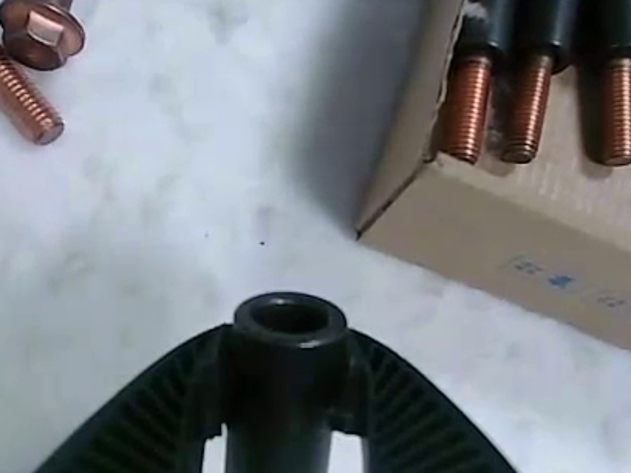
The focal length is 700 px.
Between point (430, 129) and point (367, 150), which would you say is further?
point (367, 150)

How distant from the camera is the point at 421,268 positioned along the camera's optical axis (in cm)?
18.7

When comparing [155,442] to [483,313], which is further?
[483,313]

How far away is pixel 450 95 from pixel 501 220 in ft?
0.193

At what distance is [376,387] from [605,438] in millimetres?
97

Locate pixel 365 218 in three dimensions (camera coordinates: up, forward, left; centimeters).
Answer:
(0.5, 18.0, -1.3)

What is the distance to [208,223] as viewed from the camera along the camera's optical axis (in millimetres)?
183

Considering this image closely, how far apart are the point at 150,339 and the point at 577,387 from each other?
11.2 centimetres

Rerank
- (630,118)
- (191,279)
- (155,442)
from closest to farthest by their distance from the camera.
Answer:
(155,442) < (191,279) < (630,118)

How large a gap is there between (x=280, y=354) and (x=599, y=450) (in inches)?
4.21

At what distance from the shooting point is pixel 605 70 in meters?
0.206

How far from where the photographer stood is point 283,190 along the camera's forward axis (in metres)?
0.190

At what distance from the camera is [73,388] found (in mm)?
162

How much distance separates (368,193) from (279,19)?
2.39 inches

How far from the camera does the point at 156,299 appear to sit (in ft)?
0.568

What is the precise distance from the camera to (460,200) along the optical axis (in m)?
0.144

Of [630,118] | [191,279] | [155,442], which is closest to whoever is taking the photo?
[155,442]

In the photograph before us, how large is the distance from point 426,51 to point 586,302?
8.1 cm

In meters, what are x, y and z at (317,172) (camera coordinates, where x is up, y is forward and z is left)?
(0.018, 0.194, -0.001)

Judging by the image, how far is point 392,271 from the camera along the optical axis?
0.612 ft

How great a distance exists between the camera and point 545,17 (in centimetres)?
19.7

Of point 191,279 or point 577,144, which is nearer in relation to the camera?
point 191,279

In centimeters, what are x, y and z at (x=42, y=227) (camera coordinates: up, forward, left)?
(0.2, 17.5, 6.7)
